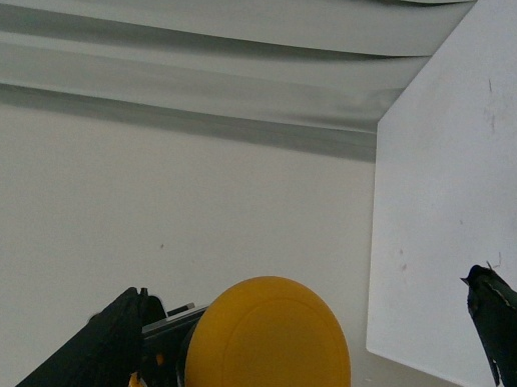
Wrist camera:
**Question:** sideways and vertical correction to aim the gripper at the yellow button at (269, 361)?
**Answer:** 0.5 cm left and 0.1 cm down

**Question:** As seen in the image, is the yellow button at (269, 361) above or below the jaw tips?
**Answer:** below

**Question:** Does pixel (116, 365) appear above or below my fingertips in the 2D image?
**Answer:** below

